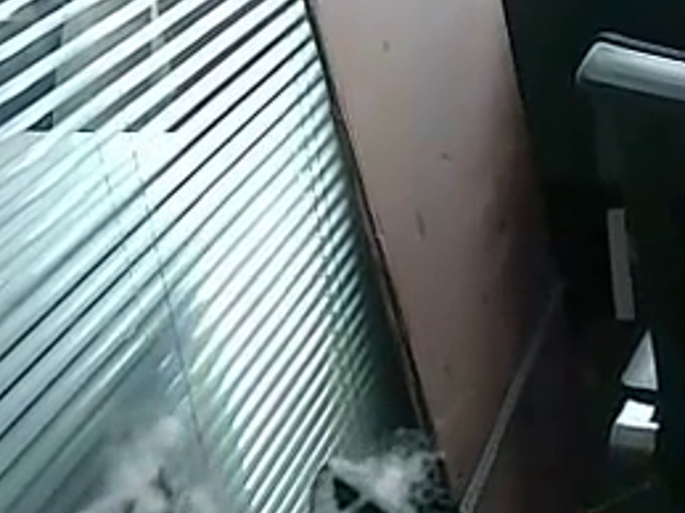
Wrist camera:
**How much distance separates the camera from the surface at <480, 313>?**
135 cm

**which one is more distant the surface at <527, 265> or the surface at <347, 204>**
the surface at <527, 265>

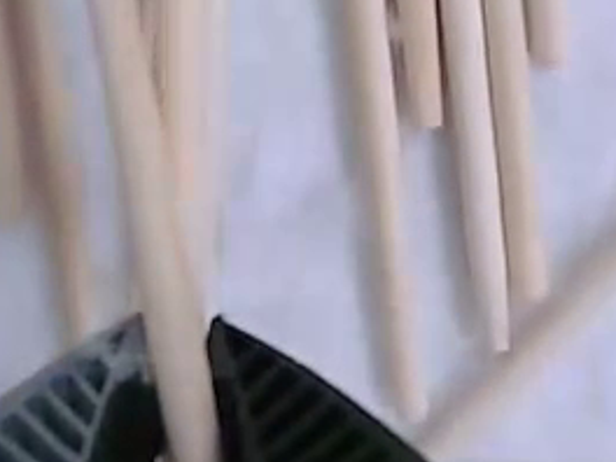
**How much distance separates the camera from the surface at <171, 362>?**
13 cm

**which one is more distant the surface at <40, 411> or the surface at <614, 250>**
the surface at <614, 250>

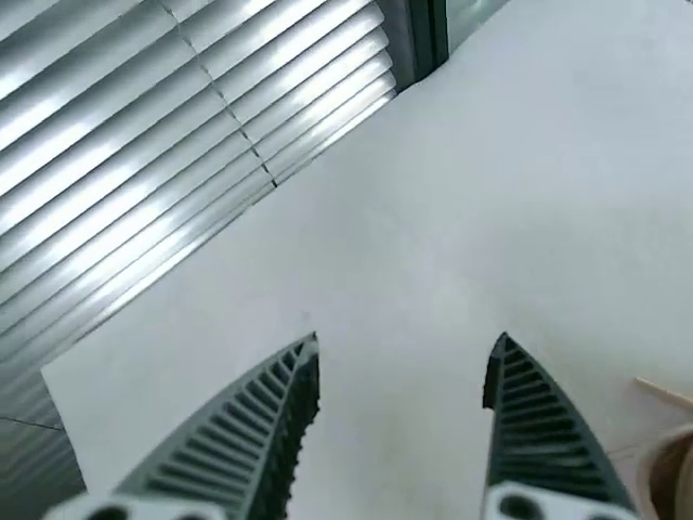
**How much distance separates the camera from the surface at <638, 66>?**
38 cm

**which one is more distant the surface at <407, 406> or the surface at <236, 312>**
the surface at <236, 312>

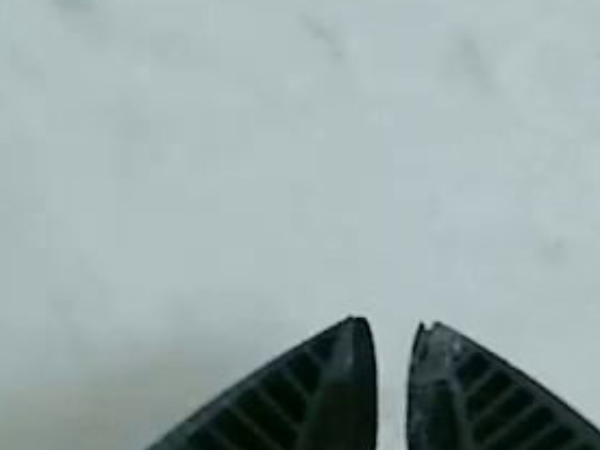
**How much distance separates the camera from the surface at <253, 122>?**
15 cm

